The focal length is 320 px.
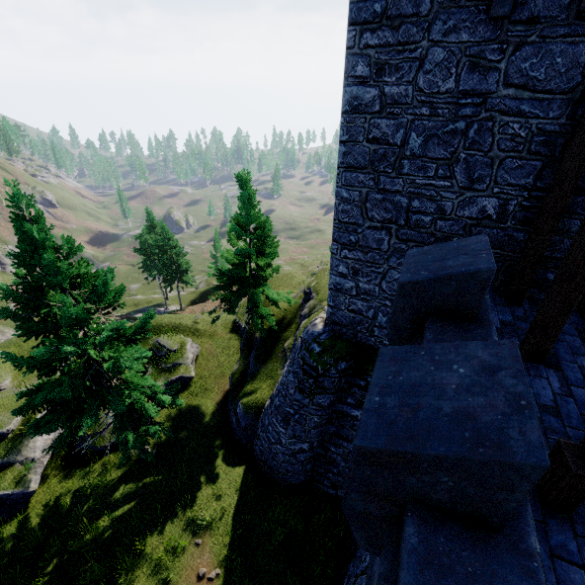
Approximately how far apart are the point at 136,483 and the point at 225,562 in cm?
546

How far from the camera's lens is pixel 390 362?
3.40m

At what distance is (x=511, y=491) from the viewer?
2228 millimetres

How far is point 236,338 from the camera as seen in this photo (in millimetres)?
23811

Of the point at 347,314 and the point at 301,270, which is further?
the point at 301,270

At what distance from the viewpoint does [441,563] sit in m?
2.36

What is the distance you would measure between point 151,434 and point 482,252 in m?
12.1

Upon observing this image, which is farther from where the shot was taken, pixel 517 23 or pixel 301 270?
pixel 301 270

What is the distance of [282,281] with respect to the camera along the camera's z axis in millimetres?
26585

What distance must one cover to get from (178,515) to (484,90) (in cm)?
1667

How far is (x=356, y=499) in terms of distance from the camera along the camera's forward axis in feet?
10.0

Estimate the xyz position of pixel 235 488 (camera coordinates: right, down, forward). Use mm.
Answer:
(-2439, 8456, 13651)

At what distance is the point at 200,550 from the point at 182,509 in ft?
6.02

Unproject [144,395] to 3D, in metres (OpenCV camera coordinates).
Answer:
(-5.56, 3.89, 11.95)

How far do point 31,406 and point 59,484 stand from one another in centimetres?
649

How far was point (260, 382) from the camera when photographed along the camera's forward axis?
55.1ft

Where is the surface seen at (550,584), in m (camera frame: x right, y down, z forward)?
(2.51, 2.84, 3.05)

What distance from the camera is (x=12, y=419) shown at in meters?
14.7

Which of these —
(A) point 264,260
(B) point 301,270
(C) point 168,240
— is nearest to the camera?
(A) point 264,260

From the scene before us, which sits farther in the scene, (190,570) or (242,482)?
(242,482)

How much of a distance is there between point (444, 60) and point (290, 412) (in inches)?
444

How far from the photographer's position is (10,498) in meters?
13.2

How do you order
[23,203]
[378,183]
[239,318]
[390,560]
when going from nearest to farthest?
[390,560] → [378,183] → [23,203] → [239,318]
